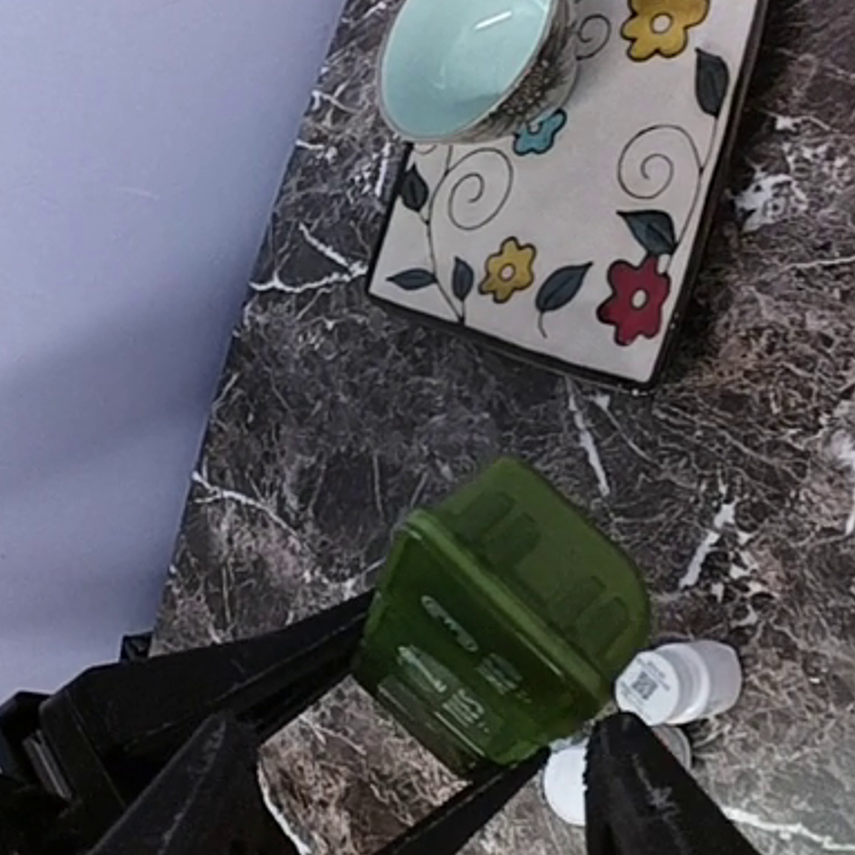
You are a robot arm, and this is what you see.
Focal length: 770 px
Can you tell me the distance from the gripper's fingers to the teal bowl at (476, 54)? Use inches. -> 13.9
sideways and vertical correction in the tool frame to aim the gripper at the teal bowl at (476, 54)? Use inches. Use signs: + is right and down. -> (1.1, -2.8)
